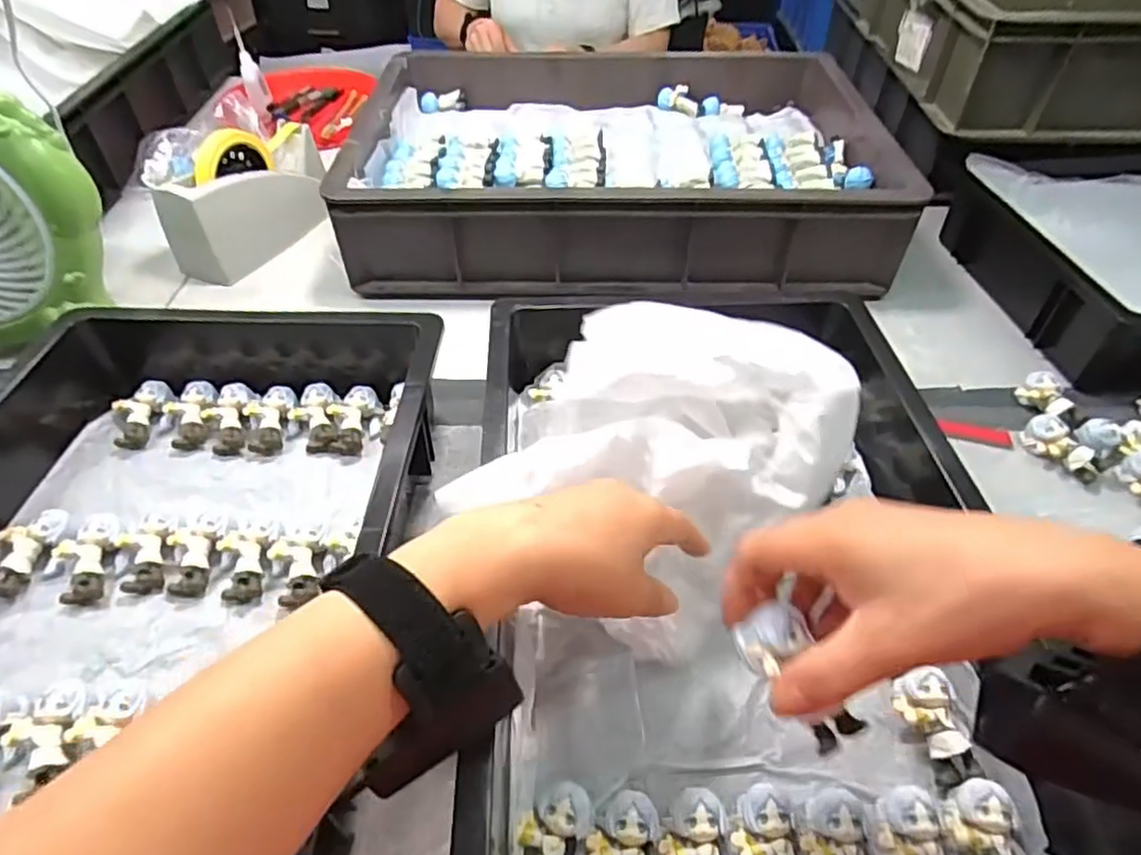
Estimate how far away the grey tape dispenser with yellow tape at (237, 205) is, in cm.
75.8
